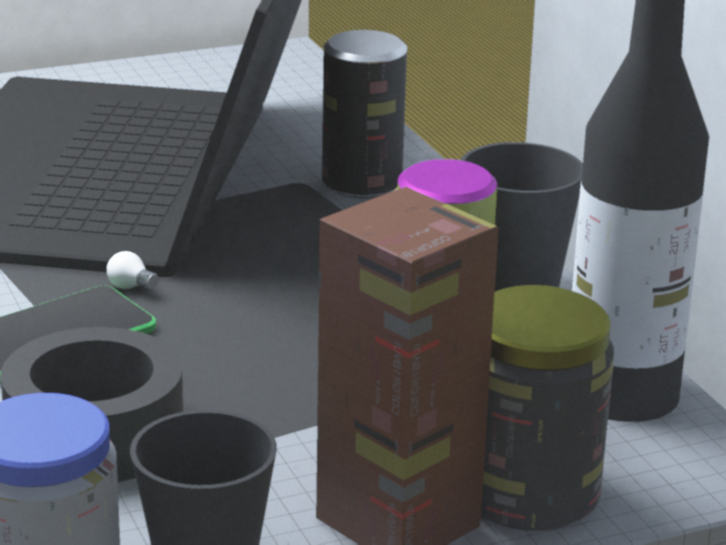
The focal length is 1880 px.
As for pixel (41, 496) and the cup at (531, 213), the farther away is the cup at (531, 213).
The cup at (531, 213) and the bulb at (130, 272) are 29 centimeters apart.
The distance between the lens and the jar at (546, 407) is 106 centimeters.
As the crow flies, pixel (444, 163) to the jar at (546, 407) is 27 centimeters.
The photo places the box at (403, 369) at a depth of 100 centimeters.
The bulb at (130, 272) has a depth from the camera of 134 centimeters.
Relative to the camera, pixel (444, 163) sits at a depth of 127 centimeters.
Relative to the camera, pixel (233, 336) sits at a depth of 130 centimeters.
